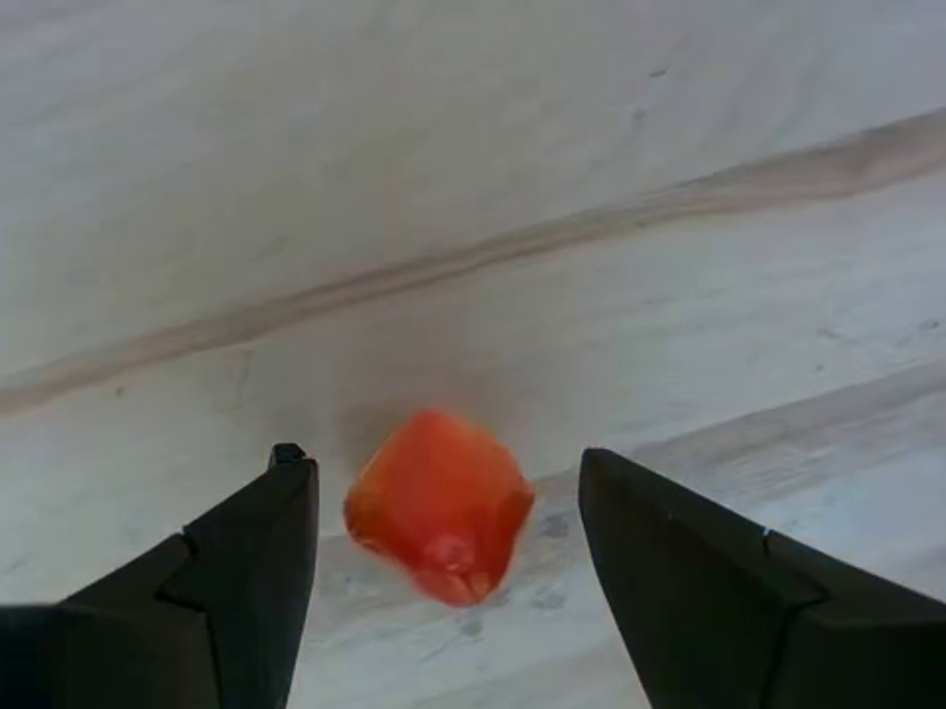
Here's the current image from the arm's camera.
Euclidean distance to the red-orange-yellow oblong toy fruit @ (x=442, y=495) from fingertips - 1 cm
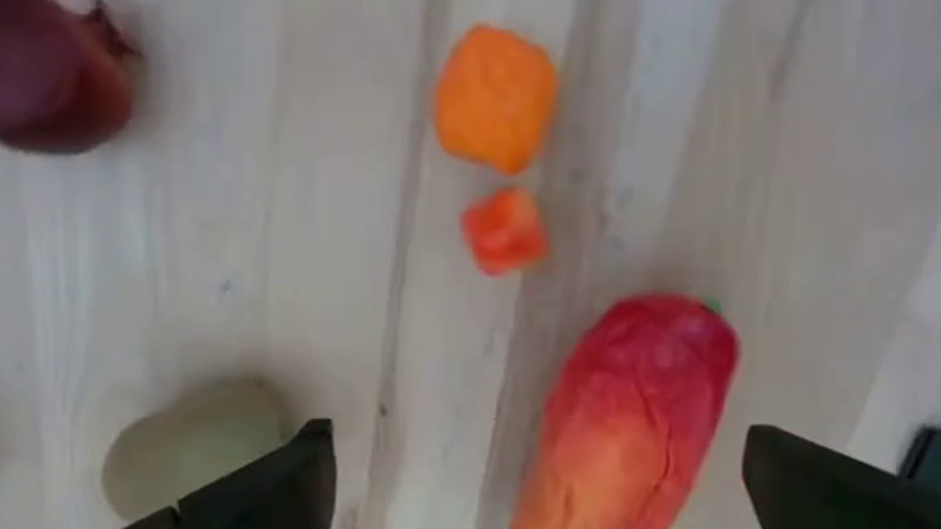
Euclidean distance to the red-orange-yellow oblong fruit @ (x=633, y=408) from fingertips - 8 cm
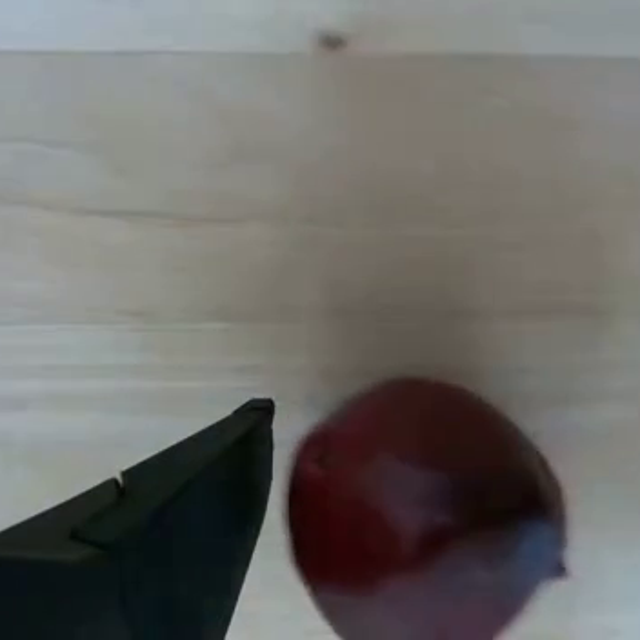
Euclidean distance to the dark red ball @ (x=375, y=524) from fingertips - 3 cm
